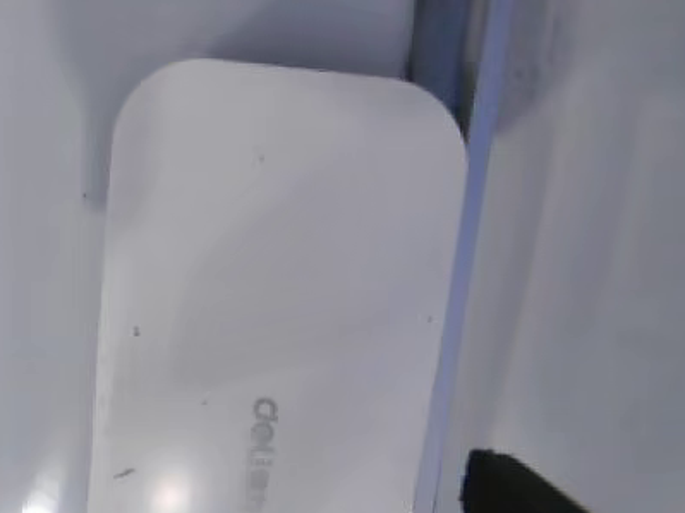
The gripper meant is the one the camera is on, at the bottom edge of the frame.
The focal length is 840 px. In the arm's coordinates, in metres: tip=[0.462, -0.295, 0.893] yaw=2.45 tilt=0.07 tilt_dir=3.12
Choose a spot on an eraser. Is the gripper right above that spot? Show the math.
Eraser: at (265, 381)
Where the gripper would land: (204, 392)
Error right in the image ≈ 0.012 m
Error up in the image ≈ 0.002 m
Image right, in the arm's axes = (cos(yaw), sin(yaw)) = (cos(2.45), sin(2.45)) = (-0.770, 0.638)
Image up, in the arm's axes = (-sin(yaw), cos(yaw)) = (-0.638, -0.770)
Move = error right × image right + error up × image up = 0.012 × (-0.770, 0.638) + 0.002 × (-0.638, -0.770) = (-0.011, 0.006) m
Target = tip + move = (0.462, -0.295) + (-0.011, 0.006) = (0.451, -0.289) m
Distance to move = √((-0.011)² + 0.006²) = 0.013 m
Lined up (within 0.02 m)? 0.013 < 0.02, so yes
